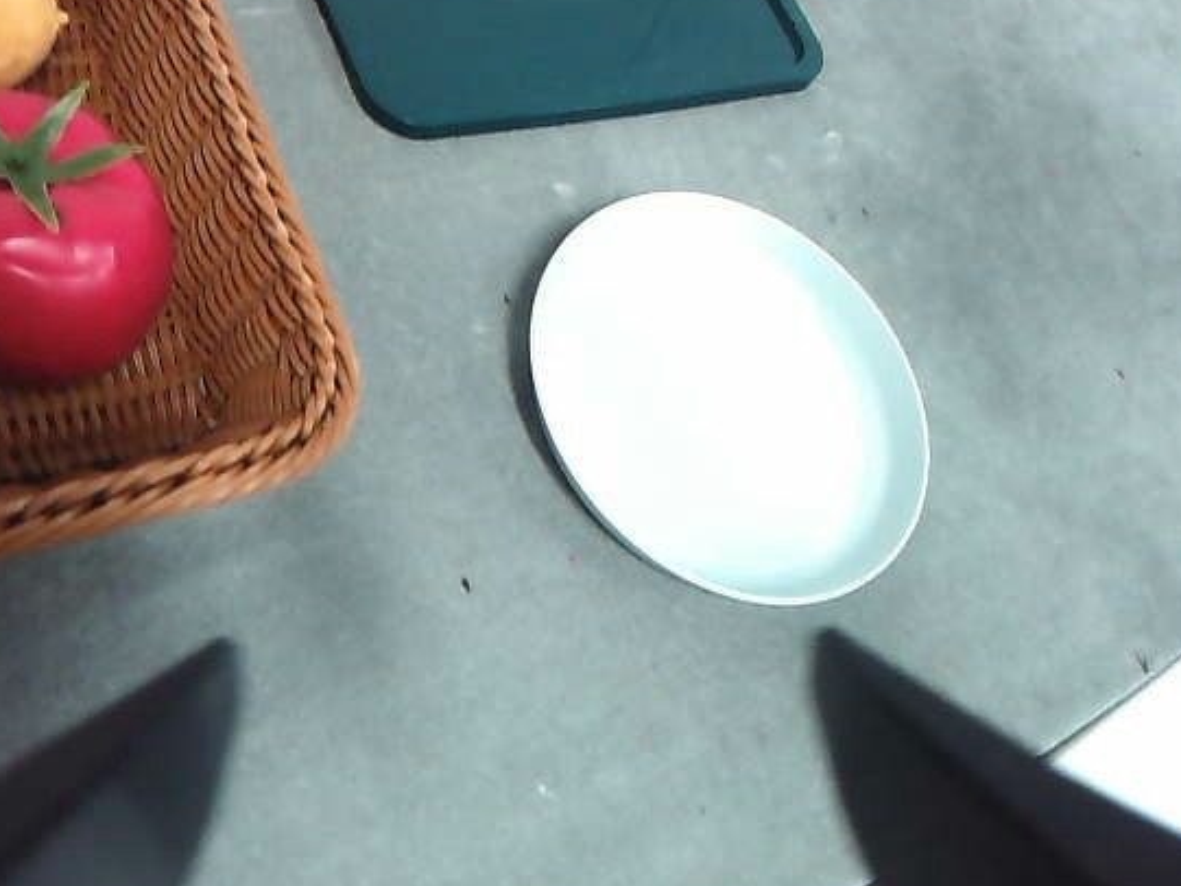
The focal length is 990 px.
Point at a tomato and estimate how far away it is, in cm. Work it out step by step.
Position in the image: (20, 223)
Endpoints: (16, 383), (26, 93)
Size in pixels = sqrt((26 - 16)^2 + (383 - 93)^2) = 290 px
Physical size: about 8.2 cm
Depth = focal length * physical size / size in pixels = 990 * 8.2 / 290 = 28.0 cm
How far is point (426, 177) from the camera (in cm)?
42.0
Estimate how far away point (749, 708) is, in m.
0.37
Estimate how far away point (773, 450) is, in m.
0.42
